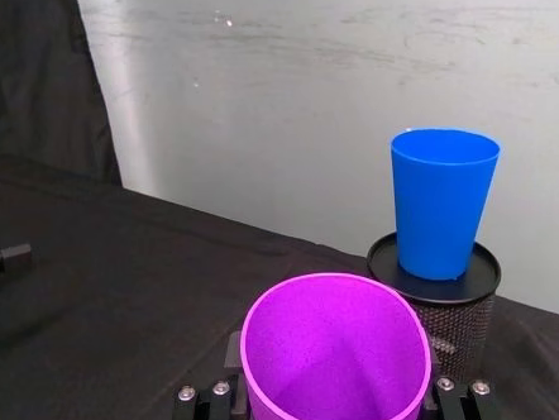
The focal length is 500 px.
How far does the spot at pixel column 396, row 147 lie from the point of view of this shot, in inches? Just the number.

11.9

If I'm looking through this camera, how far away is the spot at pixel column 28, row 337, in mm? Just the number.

420

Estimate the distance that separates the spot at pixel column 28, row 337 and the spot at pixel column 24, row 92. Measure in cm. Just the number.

58.8

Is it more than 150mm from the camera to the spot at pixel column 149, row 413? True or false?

True

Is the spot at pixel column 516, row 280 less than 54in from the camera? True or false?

True

